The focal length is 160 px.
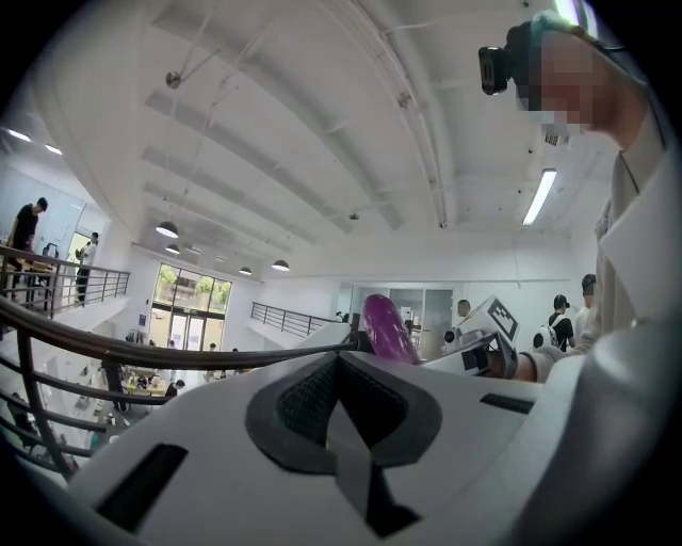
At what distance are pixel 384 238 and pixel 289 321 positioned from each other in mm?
4556

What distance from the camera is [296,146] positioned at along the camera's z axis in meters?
2.339

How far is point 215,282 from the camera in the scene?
6472mm

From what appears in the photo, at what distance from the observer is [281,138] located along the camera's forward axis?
7.146 feet

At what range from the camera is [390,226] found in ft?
12.670

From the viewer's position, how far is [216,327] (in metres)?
6.341

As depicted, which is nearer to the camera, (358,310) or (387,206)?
(387,206)

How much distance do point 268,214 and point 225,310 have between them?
215.52 inches

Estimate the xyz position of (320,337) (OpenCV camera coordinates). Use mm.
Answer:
(-377, 1399, 3178)

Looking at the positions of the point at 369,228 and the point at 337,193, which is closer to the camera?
the point at 337,193

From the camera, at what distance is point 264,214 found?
13.980 feet

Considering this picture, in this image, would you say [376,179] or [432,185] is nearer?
[432,185]

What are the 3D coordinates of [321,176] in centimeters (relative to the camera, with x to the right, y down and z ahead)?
(-34.8, -192.4, 299.4)

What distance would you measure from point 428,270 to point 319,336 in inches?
113.90

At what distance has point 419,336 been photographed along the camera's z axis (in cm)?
471.3

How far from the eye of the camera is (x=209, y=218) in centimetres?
413.8

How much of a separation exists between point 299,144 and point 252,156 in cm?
102.1

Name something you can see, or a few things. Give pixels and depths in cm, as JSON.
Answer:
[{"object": "eggplant", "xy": [387, 330], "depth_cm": 17.5}]
